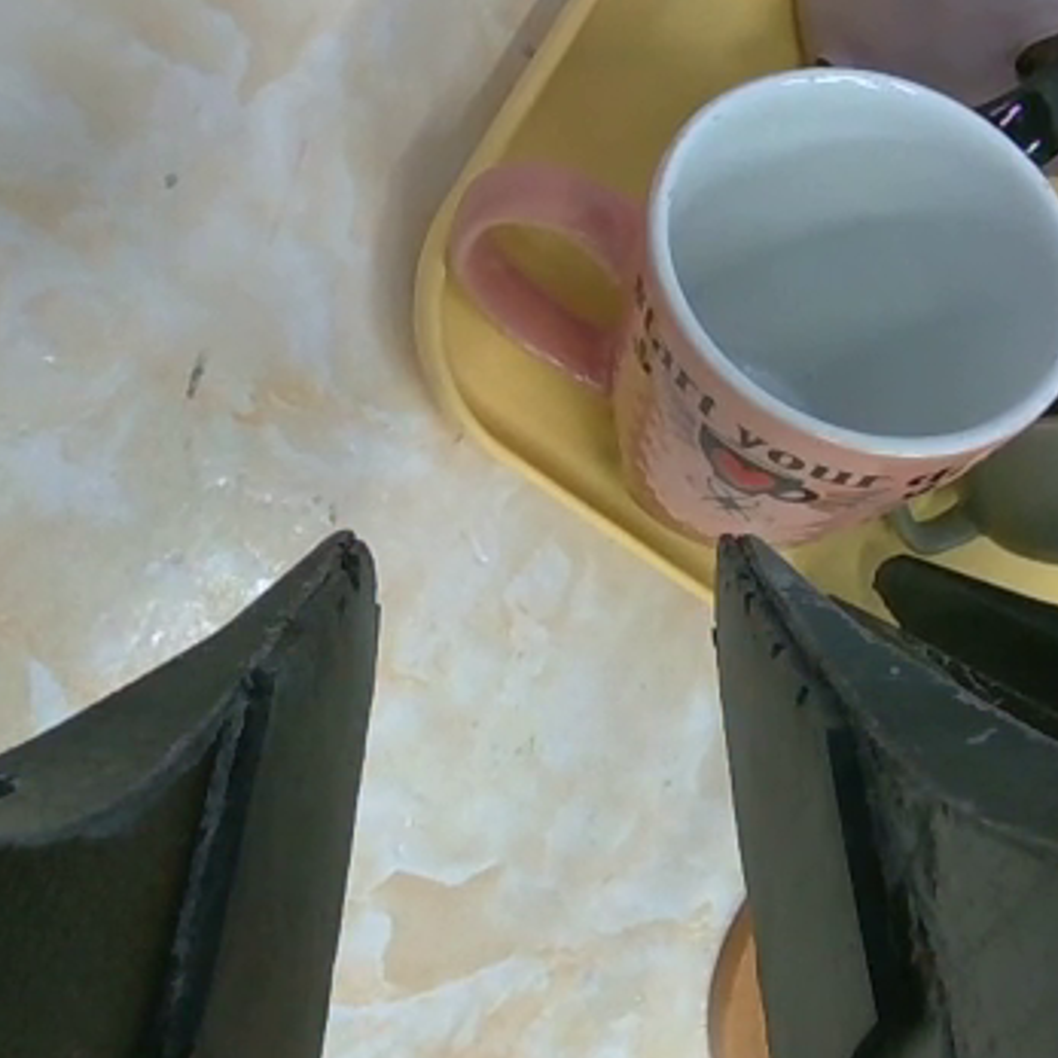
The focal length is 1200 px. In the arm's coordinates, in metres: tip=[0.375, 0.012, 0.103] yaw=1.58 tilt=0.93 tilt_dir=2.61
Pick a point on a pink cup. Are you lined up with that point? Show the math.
Pink cup: at (852, 266)
Spot straight below the gripper: (286, 473)
Error right in the image ≈ 0.094 m
Error up in the image ≈ 0.037 m
Image right, in the arm's axes = (cos(yaw), sin(yaw)) = (cos(1.58), sin(1.58)) = (-0.009, 1.000)
Image up, in the arm's axes = (-sin(yaw), cos(yaw)) = (-1.000, -0.009)
Move = error right × image right + error up × image up = 0.094 × (-0.009, 1.000) + 0.037 × (-1.000, -0.009) = (-0.038, 0.094) m
New position = tip + move = (0.375, 0.012) + (-0.038, 0.094) = (0.337, 0.106) m
Distance to move = √((-0.038)² + 0.094²) = 0.101 m
Lined up (within 0.02 m)? 0.101 ≥ 0.02, so no
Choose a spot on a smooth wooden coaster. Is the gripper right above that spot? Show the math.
Smooth wooden coaster: at (739, 1029)
Spot straight below the gripper: (286, 473)
Error right in the image ≈ 0.122 m
Error up in the image ≈ -0.162 m
Image right, in the arm's axes = (cos(yaw), sin(yaw)) = (cos(1.58), sin(1.58)) = (-0.009, 1.000)
Image up, in the arm's axes = (-sin(yaw), cos(yaw)) = (-1.000, -0.009)
Move = error right × image right + error up × image up = 0.122 × (-0.009, 1.000) + (-0.162) × (-1.000, -0.009) = (0.161, 0.123) m
New position = tip + move = (0.375, 0.012) + (0.161, 0.123) = (0.536, 0.135) m
Distance to move = √(0.161² + 0.123²) = 0.203 m
Lined up (within 0.02 m)? 0.203 ≥ 0.02, so no
